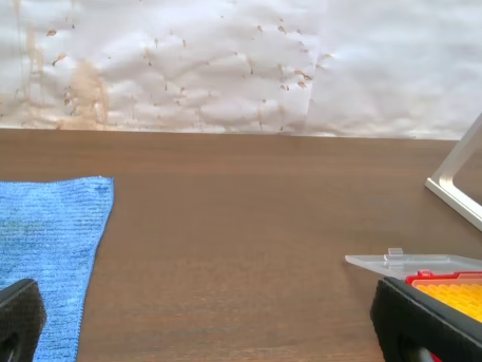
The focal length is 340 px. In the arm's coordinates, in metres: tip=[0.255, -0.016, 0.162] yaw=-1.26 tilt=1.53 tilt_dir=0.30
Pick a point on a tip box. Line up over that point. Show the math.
Tip box: pixel (475, 300)
Going straight down, the gripper lands: below the image
Gap right in the image ≈ 0.226 m
Gap up in the image ≈ 0.138 m
Image right, in the arm's axes = (cos(yaw), sin(yaw)) = (cos(-1.26), sin(-1.26)) = (0.306, -0.952)
Image up, in the arm's axes = (-sin(yaw), cos(yaw)) = (0.952, 0.306)
Move = gap right · image right + gap up · image up = 0.226 · (0.306, -0.952) + 0.138 · (0.952, 0.306) = (0.201, -0.173) m
Target = tip + move = (0.255, -0.016) + (0.201, -0.173) = (0.456, -0.189) m
Length of the move = √(0.201² + (-0.173)²) = 0.265 m
Lined up to begin with (within 0.02 m)? 0.265 ≥ 0.02, so no
